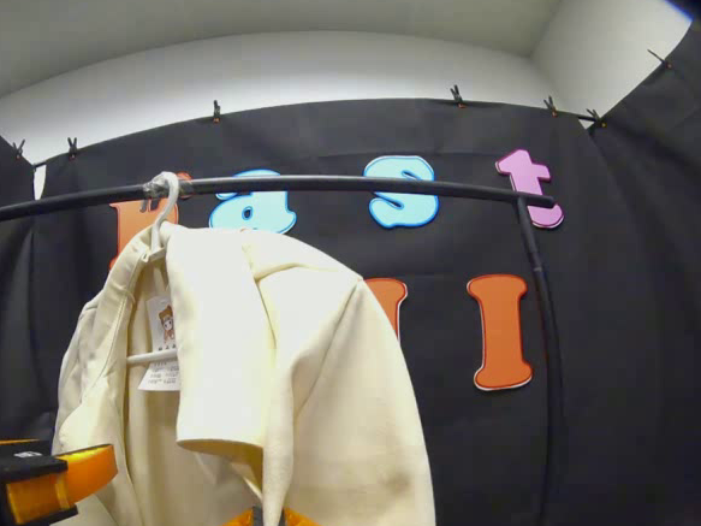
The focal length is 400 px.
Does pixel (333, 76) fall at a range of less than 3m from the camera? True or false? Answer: true
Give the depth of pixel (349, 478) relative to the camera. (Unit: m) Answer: around 0.180m
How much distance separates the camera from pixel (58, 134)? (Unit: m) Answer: around 1.517m
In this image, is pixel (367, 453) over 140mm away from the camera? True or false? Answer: true
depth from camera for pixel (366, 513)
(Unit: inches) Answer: around 6.7in
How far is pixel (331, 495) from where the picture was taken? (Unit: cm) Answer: around 17.3cm
